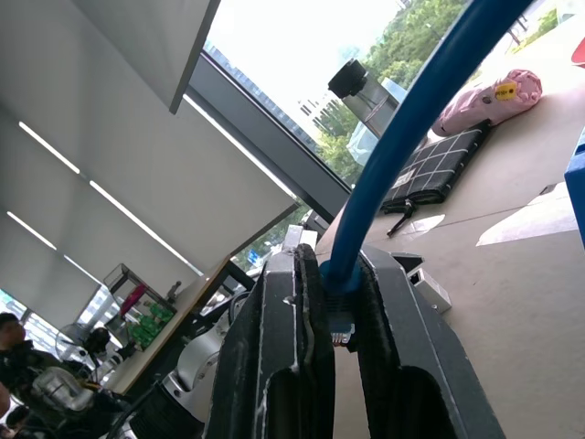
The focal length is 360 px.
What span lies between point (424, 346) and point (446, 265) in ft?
1.004

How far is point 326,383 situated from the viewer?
0.062 m

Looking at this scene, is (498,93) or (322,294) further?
(498,93)

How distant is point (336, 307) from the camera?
0.081m

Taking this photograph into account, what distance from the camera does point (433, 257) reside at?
1.216 feet

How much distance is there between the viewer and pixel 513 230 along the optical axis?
29.8cm

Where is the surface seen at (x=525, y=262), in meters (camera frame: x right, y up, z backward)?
(0.175, -0.031, -0.264)

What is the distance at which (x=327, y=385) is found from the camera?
63 millimetres

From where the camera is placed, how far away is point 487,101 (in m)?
0.432

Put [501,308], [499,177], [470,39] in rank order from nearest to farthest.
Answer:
[470,39]
[501,308]
[499,177]

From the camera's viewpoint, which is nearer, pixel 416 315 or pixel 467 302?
pixel 416 315

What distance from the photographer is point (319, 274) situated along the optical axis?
0.258ft

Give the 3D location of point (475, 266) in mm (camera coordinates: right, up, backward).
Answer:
(160, -39, -305)

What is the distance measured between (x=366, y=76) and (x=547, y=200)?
418mm

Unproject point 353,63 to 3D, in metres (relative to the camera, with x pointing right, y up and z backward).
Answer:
(0.112, 0.272, -0.620)

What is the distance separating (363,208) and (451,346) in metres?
0.029

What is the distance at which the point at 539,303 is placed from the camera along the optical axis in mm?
231

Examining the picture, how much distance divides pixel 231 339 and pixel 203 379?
11.66 inches

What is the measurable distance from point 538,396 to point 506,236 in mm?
142

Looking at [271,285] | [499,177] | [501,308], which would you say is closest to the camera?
[271,285]

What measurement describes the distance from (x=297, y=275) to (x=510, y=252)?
0.880ft

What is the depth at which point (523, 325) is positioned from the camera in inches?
9.04

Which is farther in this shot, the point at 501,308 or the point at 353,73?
the point at 353,73
